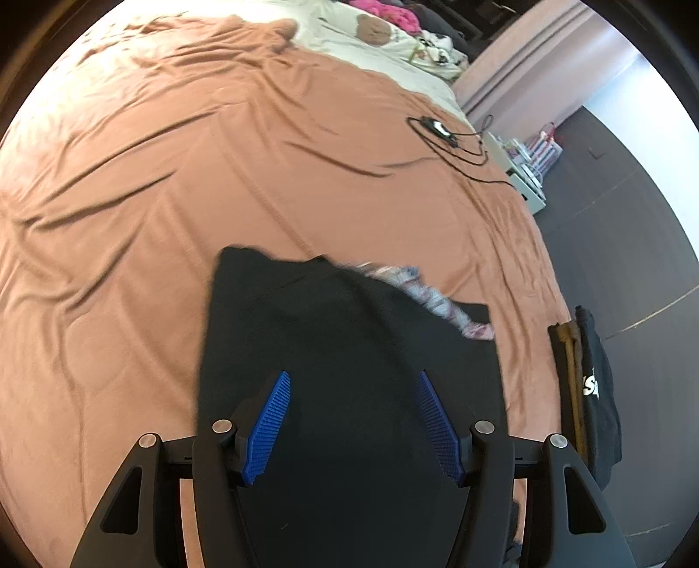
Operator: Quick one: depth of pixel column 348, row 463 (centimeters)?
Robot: 14.7 centimeters
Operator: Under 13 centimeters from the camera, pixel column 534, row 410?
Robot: nope
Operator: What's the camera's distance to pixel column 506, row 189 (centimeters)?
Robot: 51.1 centimeters
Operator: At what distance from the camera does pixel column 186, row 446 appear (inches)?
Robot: 2.6 inches
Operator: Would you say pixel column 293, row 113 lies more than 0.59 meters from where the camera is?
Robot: nope
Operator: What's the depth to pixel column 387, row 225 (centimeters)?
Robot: 29.8 centimeters
